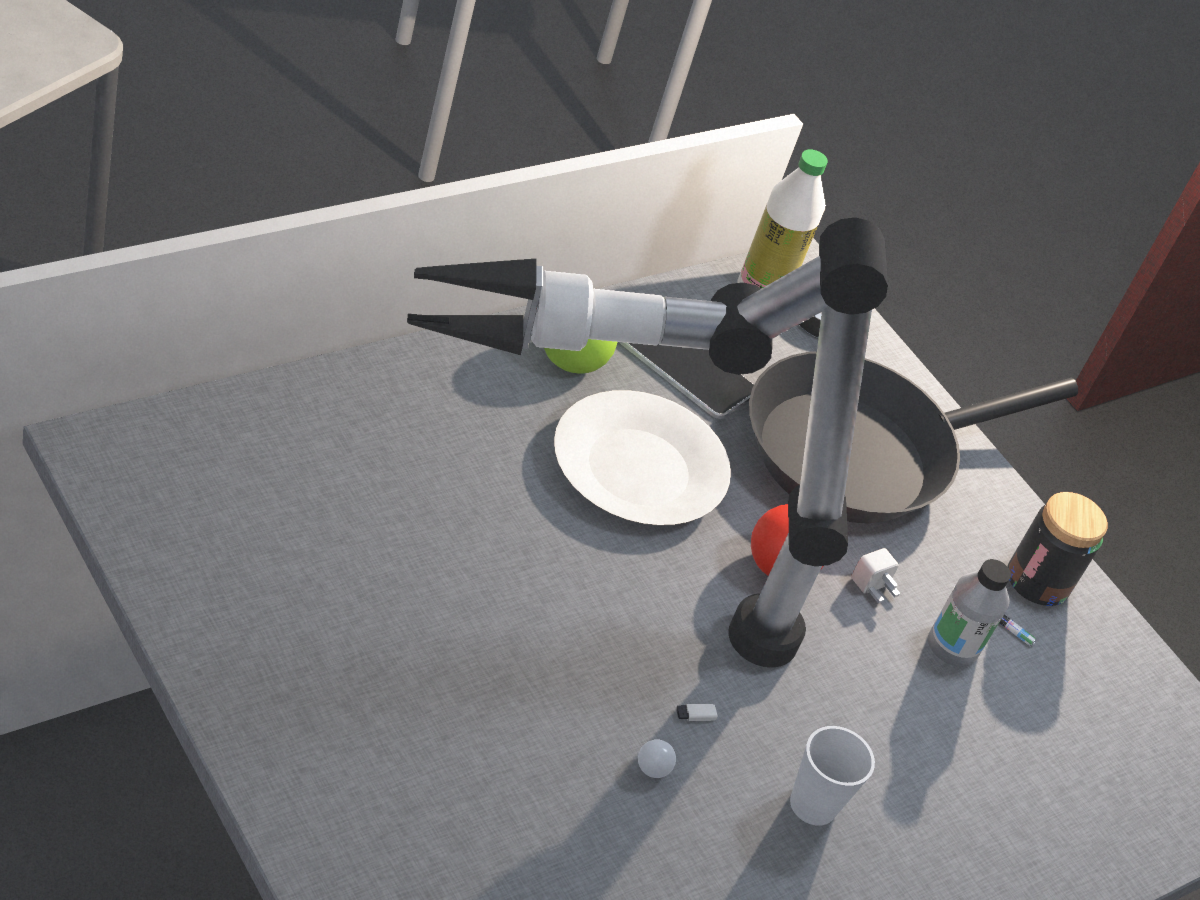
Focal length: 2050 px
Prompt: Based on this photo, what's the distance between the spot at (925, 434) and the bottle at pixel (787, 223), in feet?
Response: 0.9ft

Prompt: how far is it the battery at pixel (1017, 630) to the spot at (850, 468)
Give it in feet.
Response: 0.8ft

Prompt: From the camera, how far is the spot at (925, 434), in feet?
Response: 7.5ft

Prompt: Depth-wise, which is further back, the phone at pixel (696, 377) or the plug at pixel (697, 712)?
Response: the phone

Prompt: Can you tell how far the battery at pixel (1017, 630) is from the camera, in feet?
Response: 7.0ft

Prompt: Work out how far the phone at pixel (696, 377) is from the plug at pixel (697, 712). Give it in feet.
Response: 1.5ft

